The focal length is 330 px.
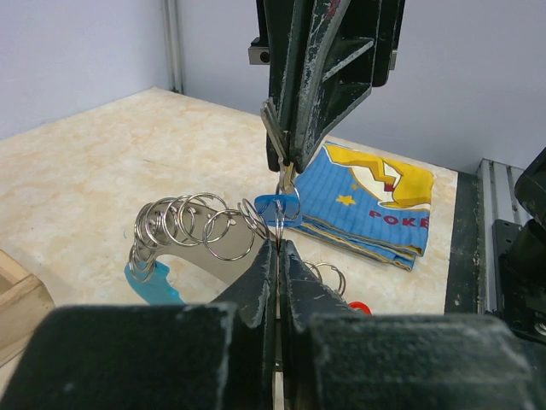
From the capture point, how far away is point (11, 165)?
0.493 m

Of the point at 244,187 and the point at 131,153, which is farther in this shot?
the point at 131,153

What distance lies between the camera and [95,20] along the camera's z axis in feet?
2.063

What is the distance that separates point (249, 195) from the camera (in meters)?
0.482

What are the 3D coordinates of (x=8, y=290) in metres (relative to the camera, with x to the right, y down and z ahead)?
(-0.212, 0.067, 0.259)

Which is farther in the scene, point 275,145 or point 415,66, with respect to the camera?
point 415,66

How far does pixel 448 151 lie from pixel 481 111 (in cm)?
9.2

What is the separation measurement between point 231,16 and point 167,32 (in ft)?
0.573

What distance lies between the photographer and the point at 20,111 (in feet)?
1.848

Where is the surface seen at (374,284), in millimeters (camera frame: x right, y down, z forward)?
(107, 87, 368)

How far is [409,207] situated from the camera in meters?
0.458

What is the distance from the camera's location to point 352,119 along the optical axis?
707 mm

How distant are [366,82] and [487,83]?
52.8cm

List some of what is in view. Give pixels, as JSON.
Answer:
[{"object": "blue-headed key", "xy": [281, 202]}]

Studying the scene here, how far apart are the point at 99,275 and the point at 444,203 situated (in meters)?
0.475

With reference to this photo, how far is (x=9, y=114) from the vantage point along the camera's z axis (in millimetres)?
551

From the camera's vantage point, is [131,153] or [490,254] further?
[131,153]

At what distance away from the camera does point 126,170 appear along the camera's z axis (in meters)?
0.508
